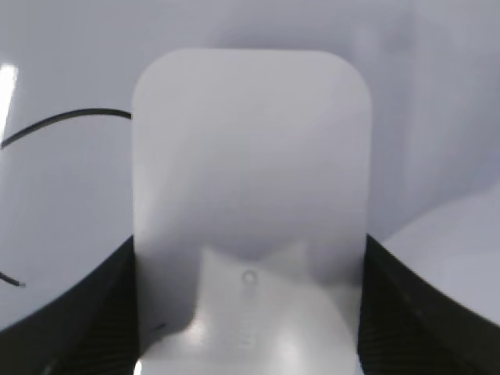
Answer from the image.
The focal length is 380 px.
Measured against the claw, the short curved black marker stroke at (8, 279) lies left.
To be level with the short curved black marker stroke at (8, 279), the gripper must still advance 23 mm.
